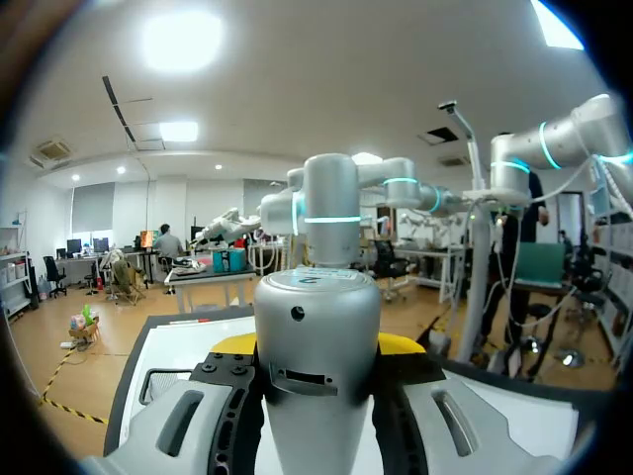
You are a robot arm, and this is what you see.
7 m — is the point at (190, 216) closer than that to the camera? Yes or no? Yes
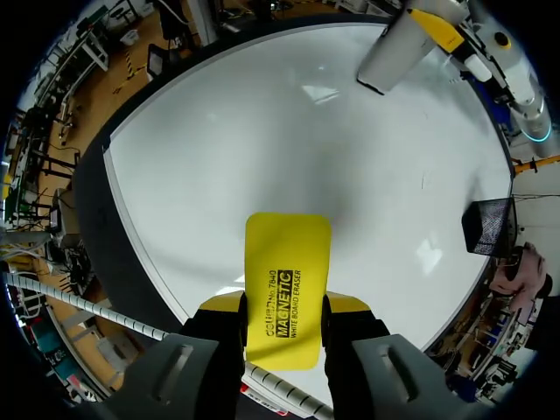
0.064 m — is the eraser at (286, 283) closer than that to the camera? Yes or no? No
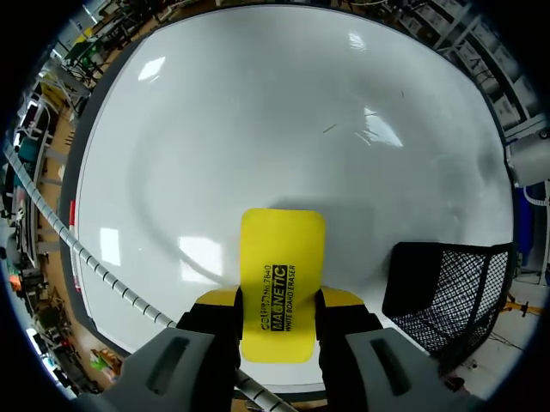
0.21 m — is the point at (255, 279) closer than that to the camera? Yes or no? Yes
